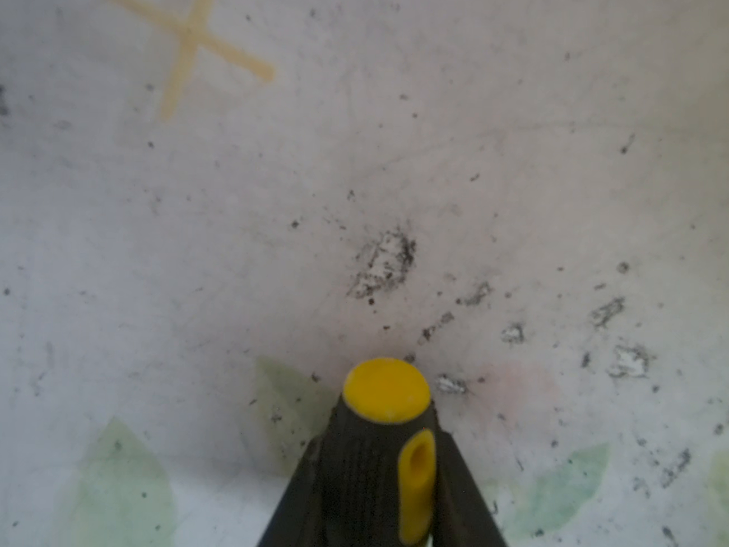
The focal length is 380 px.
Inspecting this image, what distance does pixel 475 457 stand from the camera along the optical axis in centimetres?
10.2

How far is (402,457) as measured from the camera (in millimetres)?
70

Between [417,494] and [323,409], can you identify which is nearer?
[417,494]

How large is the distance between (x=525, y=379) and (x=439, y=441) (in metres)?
0.03

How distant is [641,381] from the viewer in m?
0.10

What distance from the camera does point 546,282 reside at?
0.09 m

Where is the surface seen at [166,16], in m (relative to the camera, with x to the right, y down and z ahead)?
(-0.040, -0.048, 0.075)

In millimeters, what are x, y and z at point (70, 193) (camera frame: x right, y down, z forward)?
(-63, -16, 83)

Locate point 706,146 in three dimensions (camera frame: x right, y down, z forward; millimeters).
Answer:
(80, -28, 82)

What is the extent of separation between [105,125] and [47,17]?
0.83 inches

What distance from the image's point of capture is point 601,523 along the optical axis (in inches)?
4.24

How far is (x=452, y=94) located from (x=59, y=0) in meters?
0.08

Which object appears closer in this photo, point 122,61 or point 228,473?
point 122,61

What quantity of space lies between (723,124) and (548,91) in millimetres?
42

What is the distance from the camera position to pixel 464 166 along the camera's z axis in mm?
83

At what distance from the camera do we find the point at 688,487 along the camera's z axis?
105 millimetres

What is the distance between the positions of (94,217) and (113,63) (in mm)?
30

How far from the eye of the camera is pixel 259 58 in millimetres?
77

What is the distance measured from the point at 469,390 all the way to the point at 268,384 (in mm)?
50

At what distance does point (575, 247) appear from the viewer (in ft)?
0.29
